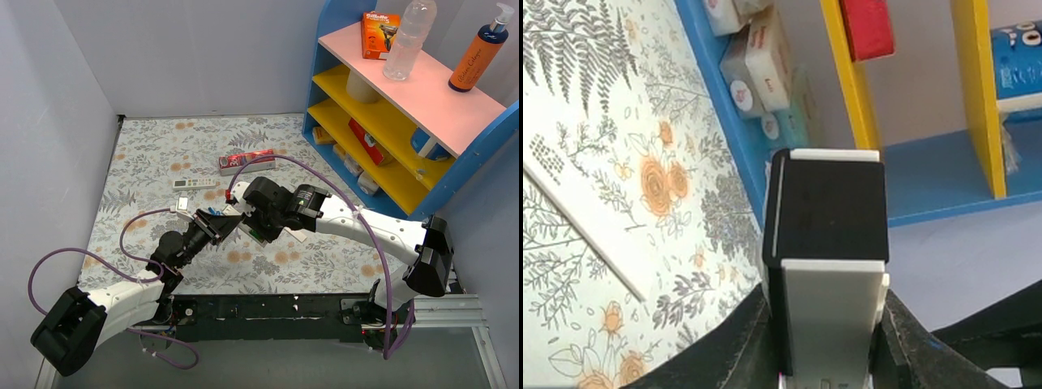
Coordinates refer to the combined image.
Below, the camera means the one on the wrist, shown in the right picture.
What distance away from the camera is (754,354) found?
9.5cm

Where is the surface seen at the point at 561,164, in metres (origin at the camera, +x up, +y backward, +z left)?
(0.015, -0.305, 0.118)

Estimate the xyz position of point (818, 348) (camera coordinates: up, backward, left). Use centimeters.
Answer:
(-3.4, -11.9, -0.8)

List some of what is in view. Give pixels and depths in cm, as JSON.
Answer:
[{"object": "white remote control", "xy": [829, 366], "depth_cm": 12.7}]

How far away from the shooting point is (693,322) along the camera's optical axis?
425 mm

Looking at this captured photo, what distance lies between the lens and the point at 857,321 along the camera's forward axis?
0.108 meters

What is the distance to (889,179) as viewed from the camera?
68.7cm

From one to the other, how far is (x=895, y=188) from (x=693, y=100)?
0.902ft

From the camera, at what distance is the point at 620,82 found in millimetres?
398

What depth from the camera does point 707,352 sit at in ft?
0.313

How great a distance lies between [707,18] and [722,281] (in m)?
0.259

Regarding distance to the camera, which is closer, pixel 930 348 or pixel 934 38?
pixel 930 348

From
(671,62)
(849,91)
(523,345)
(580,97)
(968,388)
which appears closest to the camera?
(968,388)

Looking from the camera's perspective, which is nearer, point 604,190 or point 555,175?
point 555,175

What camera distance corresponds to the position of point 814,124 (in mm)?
706

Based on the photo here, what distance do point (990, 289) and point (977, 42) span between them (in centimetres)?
39.2

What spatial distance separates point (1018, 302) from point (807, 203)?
11.9 cm

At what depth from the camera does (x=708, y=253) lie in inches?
18.99
